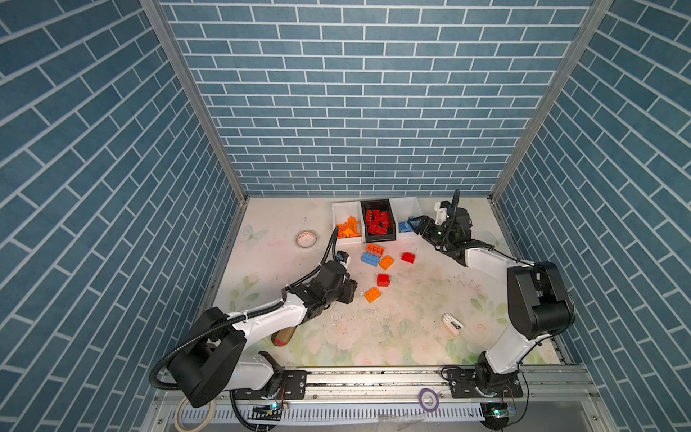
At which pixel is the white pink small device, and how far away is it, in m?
(452, 324), 0.849 m
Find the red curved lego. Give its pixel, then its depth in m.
(405, 256), 1.014 m
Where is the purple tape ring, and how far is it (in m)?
(429, 400), 0.733 m
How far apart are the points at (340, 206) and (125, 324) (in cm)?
77.4
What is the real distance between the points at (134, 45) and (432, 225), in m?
0.95
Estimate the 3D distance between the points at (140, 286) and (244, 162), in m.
0.61
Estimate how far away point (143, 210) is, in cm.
68.8
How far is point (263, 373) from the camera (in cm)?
61.1
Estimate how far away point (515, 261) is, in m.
0.56
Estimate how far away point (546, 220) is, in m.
0.94
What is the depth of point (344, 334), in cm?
84.6
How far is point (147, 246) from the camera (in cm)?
70.4
